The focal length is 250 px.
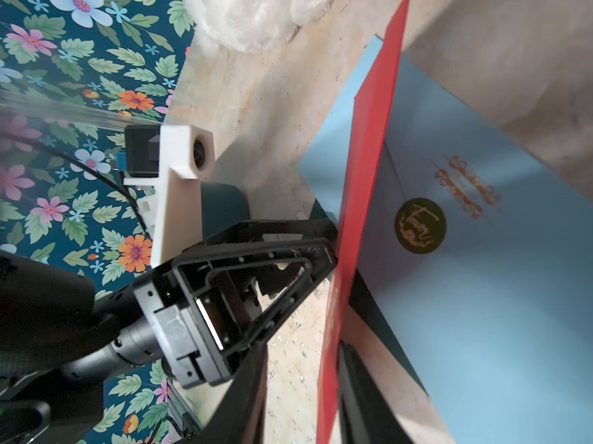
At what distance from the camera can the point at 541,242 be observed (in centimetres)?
10.6

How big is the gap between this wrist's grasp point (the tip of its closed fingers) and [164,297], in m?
0.07

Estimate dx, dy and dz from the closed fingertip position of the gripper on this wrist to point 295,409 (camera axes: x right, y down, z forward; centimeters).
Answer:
(0.0, 11.9, 14.5)

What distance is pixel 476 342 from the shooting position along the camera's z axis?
124 mm

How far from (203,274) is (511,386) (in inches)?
5.89

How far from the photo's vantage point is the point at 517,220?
0.365 feet

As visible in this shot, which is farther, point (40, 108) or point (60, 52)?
point (40, 108)

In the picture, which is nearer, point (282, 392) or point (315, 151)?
point (315, 151)

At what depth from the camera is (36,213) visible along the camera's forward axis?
62.7cm

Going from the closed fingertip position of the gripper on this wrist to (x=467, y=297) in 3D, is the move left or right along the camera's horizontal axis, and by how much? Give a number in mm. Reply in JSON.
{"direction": "right", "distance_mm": 86}

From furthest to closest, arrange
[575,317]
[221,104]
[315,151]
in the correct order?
1. [221,104]
2. [315,151]
3. [575,317]

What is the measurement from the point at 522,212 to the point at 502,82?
2.22 inches

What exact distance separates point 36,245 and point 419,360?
86.7 centimetres

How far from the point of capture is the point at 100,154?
725 millimetres

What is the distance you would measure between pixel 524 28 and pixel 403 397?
0.19m

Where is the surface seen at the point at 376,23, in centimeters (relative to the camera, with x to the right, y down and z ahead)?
(5.3, -12.4, 16.5)

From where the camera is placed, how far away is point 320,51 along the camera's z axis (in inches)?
8.14

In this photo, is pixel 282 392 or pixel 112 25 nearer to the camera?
pixel 282 392

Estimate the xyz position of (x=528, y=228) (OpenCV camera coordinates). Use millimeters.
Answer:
(100, 3, 108)

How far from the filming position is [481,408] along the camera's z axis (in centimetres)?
12.3

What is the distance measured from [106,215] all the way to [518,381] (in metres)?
0.89

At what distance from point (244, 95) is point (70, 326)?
0.28 m

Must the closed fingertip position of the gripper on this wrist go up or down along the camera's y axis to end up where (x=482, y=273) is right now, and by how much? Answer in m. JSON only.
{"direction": "up", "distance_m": 0.026}

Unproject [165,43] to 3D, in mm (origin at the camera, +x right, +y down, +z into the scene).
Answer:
(-292, -373, 541)

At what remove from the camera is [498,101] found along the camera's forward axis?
11.5 cm

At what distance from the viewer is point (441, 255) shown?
136mm

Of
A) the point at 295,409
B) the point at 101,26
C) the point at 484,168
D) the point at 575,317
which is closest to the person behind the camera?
the point at 575,317
